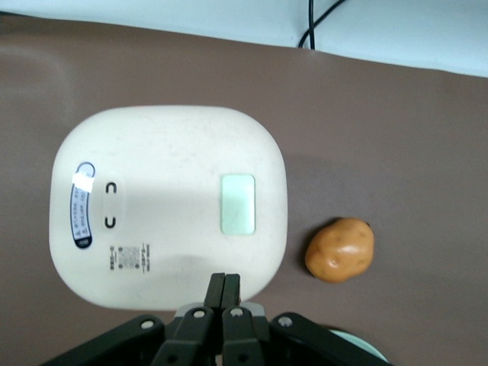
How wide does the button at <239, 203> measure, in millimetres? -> 25 millimetres
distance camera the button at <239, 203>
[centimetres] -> 21.7 centimetres
